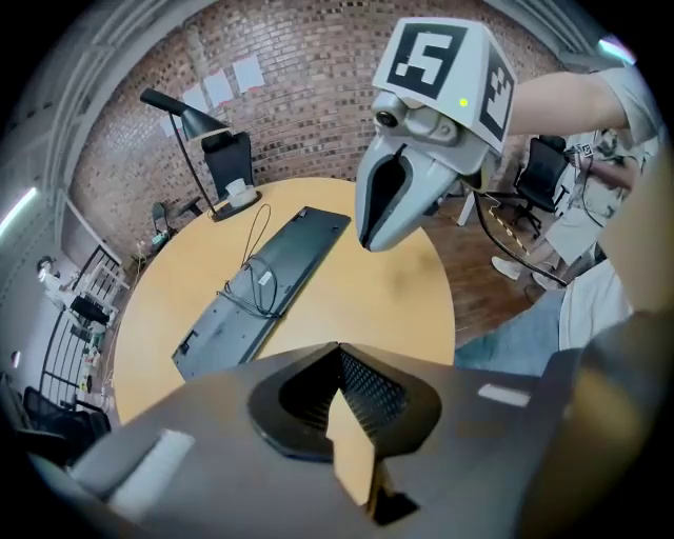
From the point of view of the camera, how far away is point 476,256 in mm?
1060

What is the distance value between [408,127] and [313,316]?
0.247 meters

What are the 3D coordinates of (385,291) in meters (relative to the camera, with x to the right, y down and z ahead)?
(0.078, 0.038, 0.242)

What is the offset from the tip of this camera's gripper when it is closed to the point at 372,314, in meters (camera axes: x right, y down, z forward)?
(0.045, 0.016, 0.113)

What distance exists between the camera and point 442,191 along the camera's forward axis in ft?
0.313

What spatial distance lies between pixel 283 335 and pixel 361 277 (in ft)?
0.505

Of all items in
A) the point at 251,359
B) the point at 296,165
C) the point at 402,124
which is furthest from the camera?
the point at 296,165

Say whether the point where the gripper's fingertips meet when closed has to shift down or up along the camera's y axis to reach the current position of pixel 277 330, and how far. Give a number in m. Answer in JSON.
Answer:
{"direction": "down", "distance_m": 0.044}

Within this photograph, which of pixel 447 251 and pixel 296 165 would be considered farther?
pixel 296 165

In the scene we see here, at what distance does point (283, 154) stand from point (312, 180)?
108.4 centimetres

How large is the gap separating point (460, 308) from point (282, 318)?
1.079 meters

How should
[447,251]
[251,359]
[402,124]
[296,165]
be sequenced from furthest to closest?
1. [296,165]
2. [447,251]
3. [251,359]
4. [402,124]

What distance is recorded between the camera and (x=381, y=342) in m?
0.195

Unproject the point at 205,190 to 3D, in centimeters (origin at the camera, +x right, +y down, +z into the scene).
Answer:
(-146.3, -86.6, 139.5)

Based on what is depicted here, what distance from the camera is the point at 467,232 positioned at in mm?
1240

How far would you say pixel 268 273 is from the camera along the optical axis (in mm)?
270

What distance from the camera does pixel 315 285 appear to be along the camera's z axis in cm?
26.7

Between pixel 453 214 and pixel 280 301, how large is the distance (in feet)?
6.191

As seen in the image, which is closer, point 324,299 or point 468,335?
point 324,299

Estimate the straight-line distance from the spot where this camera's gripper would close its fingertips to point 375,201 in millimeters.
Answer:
136

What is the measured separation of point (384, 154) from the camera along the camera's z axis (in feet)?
0.419

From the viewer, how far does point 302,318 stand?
0.233m

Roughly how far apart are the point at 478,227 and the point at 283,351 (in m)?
1.891

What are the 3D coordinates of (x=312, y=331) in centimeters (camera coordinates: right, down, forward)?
(-3.4, 9.3, 21.9)

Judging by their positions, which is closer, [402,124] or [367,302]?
[402,124]

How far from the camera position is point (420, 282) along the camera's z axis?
24.1 cm

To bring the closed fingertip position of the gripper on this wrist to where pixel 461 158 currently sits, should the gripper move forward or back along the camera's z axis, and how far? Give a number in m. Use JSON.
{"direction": "back", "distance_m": 0.032}
